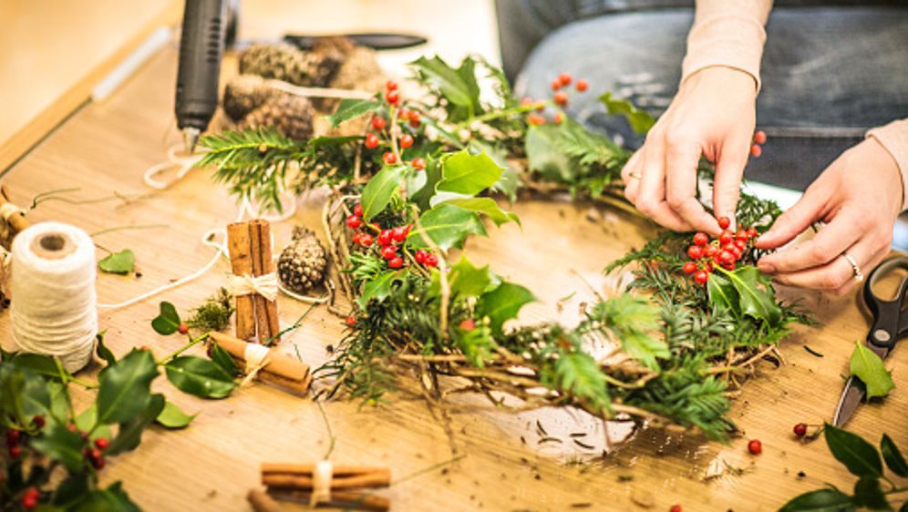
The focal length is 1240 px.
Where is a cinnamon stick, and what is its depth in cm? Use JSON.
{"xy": [242, 270], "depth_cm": 87.0}
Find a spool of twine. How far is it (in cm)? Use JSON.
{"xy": [54, 293], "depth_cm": 79.0}
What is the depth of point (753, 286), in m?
0.876
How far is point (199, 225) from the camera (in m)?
0.980
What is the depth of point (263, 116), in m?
1.024
